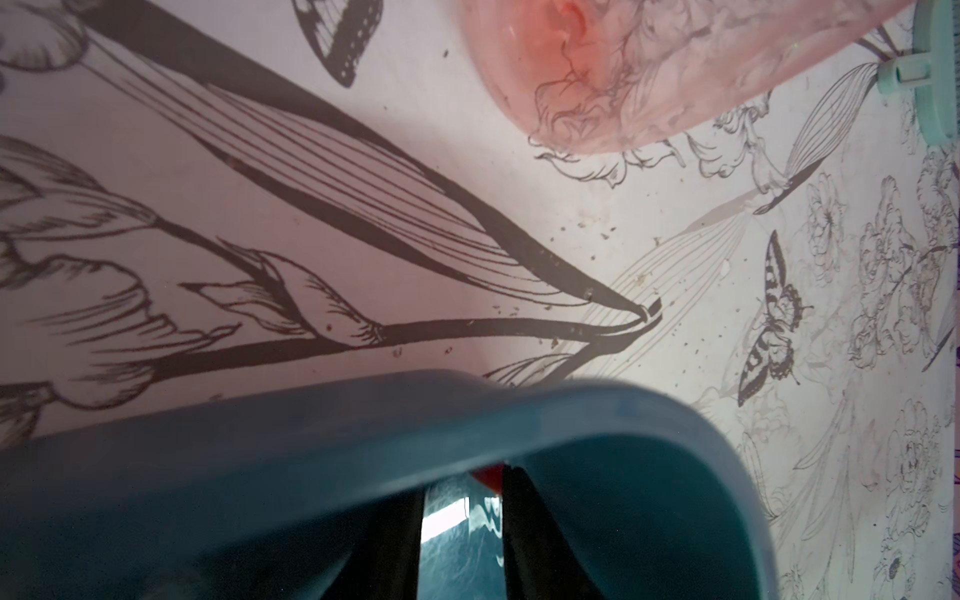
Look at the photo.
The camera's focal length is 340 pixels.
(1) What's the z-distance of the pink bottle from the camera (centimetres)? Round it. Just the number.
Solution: 12
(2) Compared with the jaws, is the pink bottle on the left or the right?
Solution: right
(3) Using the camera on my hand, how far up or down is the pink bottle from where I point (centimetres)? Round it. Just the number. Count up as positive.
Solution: +10
